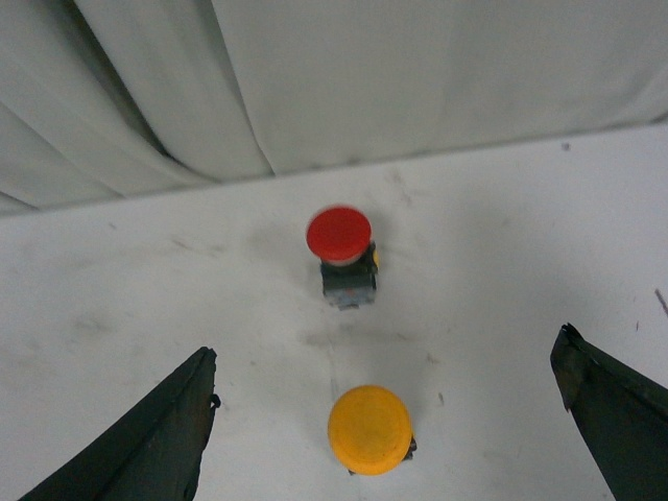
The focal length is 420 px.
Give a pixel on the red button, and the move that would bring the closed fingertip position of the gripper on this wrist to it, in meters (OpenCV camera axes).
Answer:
(341, 254), offset (-0.004, -0.023, 0.135)

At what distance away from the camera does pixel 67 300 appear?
13.20 inches

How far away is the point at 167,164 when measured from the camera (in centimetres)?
32.7

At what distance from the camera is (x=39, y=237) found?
37.5 centimetres

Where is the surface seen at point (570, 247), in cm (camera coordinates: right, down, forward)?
(17.0, -0.6, 29.7)

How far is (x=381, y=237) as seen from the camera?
0.323 metres

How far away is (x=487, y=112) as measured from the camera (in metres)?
0.309

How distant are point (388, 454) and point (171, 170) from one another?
270 mm

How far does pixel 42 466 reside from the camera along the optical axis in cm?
27.1

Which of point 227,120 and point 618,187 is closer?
point 227,120

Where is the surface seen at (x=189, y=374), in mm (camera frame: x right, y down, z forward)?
(-31, 25, 87)

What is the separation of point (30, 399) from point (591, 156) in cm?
46.7

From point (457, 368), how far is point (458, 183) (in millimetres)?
153

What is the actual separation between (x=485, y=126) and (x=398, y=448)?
0.829ft

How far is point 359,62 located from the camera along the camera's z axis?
25.3 cm

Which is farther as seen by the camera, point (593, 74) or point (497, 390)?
point (593, 74)

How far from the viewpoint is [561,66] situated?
27.2 centimetres

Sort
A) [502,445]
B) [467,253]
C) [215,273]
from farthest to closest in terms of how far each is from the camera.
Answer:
[215,273]
[467,253]
[502,445]

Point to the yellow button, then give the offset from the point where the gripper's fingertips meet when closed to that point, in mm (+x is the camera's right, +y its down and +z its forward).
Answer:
(371,428), offset (8, 54, 84)
